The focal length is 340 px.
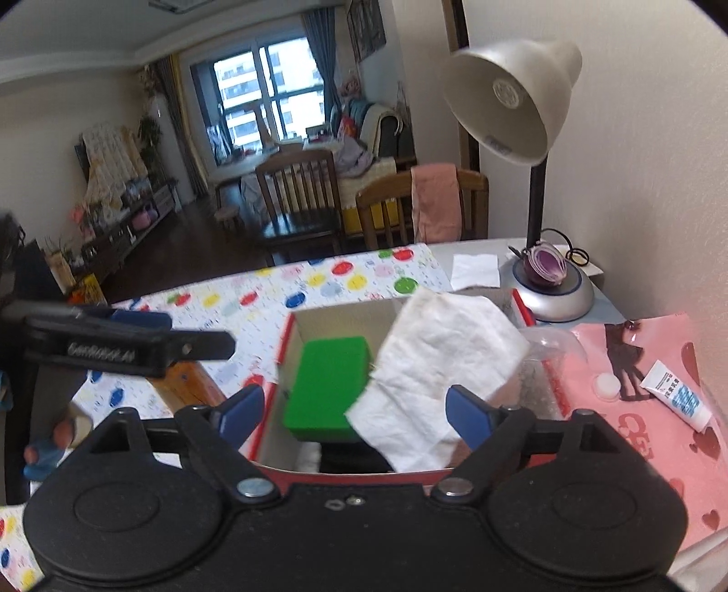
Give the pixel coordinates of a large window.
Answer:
(268, 91)

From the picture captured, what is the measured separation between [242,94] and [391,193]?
4283mm

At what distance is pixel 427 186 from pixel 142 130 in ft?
14.182

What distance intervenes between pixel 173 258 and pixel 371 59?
2588mm

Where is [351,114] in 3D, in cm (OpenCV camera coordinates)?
(-7.5, -216.1, 329.5)

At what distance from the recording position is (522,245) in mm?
633

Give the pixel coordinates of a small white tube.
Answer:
[678, 400]

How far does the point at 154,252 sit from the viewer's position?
307.7 cm

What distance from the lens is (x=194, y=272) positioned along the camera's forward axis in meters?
2.508

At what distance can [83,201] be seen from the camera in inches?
97.08

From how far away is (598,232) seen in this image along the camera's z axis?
523 mm

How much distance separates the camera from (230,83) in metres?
3.756

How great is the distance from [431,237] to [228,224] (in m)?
2.627

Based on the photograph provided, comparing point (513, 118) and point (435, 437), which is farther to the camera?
point (513, 118)

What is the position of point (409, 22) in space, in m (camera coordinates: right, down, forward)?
(0.290, -1.641, 1.394)

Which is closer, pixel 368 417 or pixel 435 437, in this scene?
pixel 435 437

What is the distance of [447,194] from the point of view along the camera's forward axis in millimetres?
1020

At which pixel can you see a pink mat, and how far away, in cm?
(637, 364), 34.0 cm

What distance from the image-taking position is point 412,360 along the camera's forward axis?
0.246m
